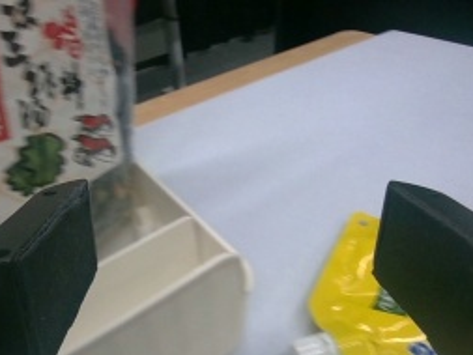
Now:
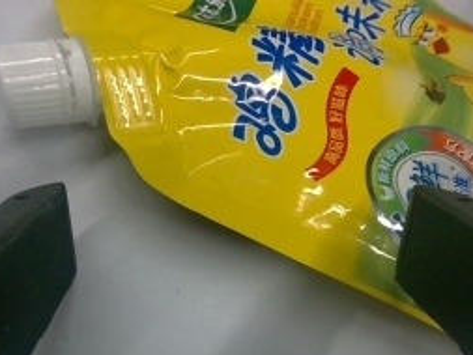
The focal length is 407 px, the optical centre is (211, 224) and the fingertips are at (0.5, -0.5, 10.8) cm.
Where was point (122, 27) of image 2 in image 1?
[345, 318]
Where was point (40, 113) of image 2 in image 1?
out of view
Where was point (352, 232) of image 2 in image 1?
out of view
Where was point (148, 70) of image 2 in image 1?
[364, 345]
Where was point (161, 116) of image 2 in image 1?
out of view
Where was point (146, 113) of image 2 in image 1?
out of view
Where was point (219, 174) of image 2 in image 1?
out of view
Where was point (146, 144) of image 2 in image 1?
out of view
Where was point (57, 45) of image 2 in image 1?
[321, 338]
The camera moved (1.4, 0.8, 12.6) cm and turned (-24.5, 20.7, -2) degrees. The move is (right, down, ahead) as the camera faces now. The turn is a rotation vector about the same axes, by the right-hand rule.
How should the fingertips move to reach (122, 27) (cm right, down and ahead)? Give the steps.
In image 1: (345, 318)
Lens distortion: small
Without the rotation = (345, 318) rotated by (24.5, -20.7, 2) degrees = (191, 141)
Parallax in y = 141 − 27 = 114 px
Pixels from centre = 141 − 224 = -83 px
Depth = (focal length × move down − pixels from centre × move ahead) / parallax = (407 × 0.8 − (-83) × 12.6) / 114 = (325.6 − (-1045.8)) / 114 = 1371.4 / 114 = 12.0 cm
Right of the camera = (x − centre x) × depth / focal length = (122 − 211) × 12.0 / 407 = -2.6 cm
Down from the camera = (y − centre y) × depth / focal length = (27 − 224) × 12.0 / 407 = -5.8 cm
Offset = (right, down, depth) − fingertips = (-2.6, -5.8, 12.0) − (0.5, -0.5, 10.8) = (-3.1, -5.3, 1.2) cm
Is that point where the fingertips would close? no
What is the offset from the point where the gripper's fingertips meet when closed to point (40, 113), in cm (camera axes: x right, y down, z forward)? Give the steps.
In image 1: out of view, so can't triangulate
Depth ≈ 10.0 cm
Right of the camera = (x − centre x) × depth / focal length = (40 − 211) × 10.0 / 407 = -4.2 cm
Down from the camera = (y − centre y) × depth / focal length = (113 − 224) × 10.0 / 407 = -2.7 cm
Offset = (right, down, depth) − fingertips = (-4.2, -2.7, 10.0) − (0.5, -0.5, 10.8) = (-4.7, -2.2, -0.8) cm
Is that point where the fingertips would close? no
